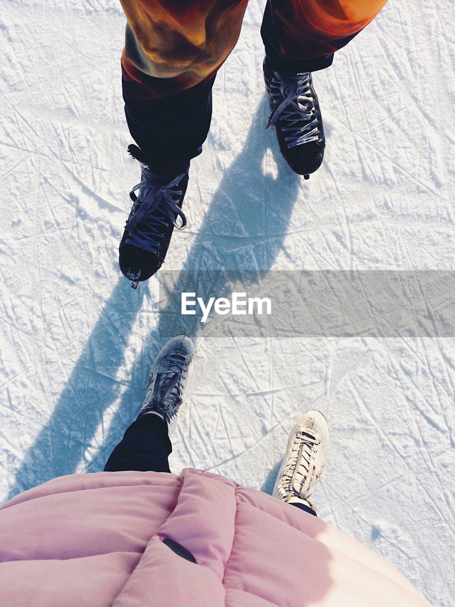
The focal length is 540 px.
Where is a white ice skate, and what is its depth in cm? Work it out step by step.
Position in the image: (303, 459)
Endpoints: (291, 502), (318, 411)
Size in pixels = √((318 - 291)² + (502 - 411)²) = 95 px
Real size ≈ 21.6 cm
Distance = focal length · real size / size in pixels = 540 · 21.6 / 95 = 122.8 cm
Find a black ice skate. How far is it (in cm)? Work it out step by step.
Position in the image: (152, 218)
Endpoints: (134, 288), (163, 166)
Size in pixels = √((163 - 134)² + (288 - 166)²) = 125 px
Real size ≈ 27.9 cm
Distance = focal length · real size / size in pixels = 540 · 27.9 / 125 = 120.5 cm
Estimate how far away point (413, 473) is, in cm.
126.0
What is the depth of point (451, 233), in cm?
133.7
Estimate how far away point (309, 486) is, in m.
1.228
